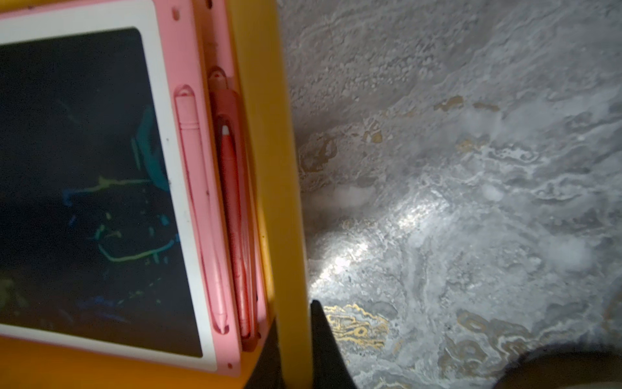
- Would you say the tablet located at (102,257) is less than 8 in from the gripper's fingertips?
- yes
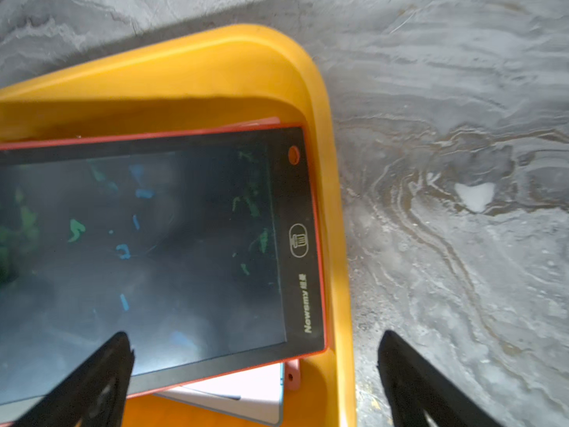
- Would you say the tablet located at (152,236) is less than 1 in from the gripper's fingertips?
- no
